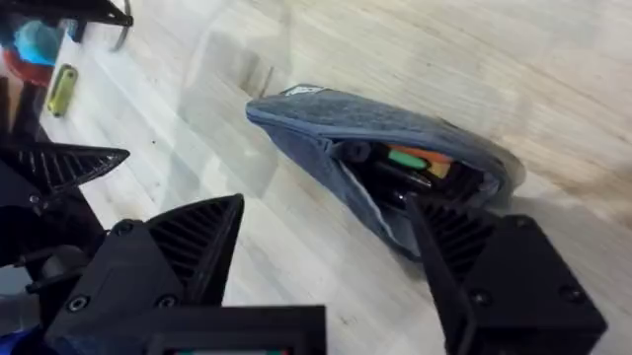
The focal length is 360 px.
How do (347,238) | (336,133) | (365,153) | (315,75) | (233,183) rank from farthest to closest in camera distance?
(233,183)
(315,75)
(347,238)
(365,153)
(336,133)

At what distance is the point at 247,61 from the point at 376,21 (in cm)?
17.4

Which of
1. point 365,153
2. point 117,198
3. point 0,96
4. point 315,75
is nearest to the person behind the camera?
point 365,153

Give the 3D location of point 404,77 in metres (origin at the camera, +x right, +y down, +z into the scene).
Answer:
(0.076, -0.086, 0.326)

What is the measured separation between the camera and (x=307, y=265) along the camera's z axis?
0.38 meters

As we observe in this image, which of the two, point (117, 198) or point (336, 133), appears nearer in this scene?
point (336, 133)

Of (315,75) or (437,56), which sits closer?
(437,56)

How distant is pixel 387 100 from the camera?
335mm

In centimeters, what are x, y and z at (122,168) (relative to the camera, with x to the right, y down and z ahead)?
(-33.1, -0.7, 60.7)

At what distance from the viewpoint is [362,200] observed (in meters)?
0.26

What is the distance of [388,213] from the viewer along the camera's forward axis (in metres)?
0.28

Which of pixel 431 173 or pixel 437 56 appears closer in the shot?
pixel 431 173

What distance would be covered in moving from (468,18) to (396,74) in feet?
0.24

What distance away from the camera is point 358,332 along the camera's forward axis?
1.136 ft

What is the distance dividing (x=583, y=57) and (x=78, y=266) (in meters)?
0.56

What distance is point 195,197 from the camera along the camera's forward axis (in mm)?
494

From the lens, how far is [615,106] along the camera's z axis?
0.24 meters

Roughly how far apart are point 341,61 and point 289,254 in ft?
0.70

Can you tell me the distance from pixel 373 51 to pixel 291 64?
101 mm

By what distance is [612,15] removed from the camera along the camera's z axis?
24.3 cm

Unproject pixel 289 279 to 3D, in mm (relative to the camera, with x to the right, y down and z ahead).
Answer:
(-33, 118, 396)

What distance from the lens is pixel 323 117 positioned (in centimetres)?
26.8

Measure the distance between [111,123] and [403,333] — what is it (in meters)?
0.59
